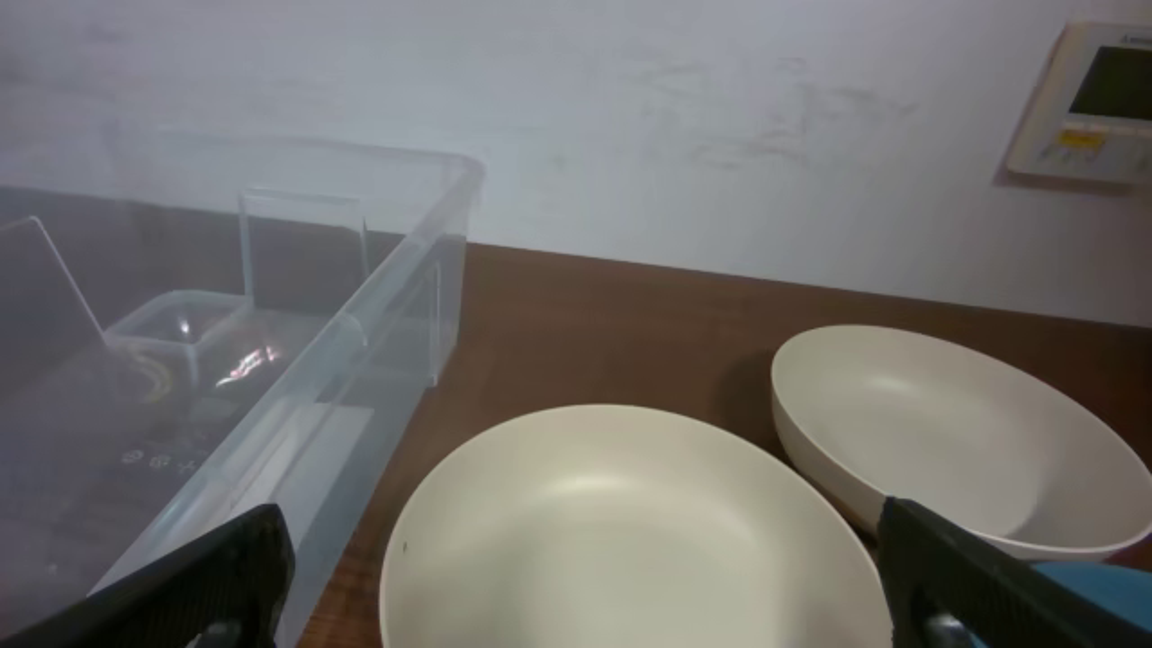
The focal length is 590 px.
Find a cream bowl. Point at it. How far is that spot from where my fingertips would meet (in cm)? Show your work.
Where the fingertips would meet: at (569, 536), depth ≈ 9.5 cm
Cream bowl: at (621, 539), depth ≈ 30.7 cm
Ahead = object depth − fingertip depth = 30.7 − 9.5 = 21.2 cm
Right of the fingertips ≈ 2.7 cm
Down from the fingertips ≈ 8.0 cm
Total distance = √(ahead² + right² + down²) = √(21.2² + 2.7² + 8.0²) = 22.8 cm
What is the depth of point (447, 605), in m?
0.26
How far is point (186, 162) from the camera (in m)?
0.43
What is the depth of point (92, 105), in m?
0.61
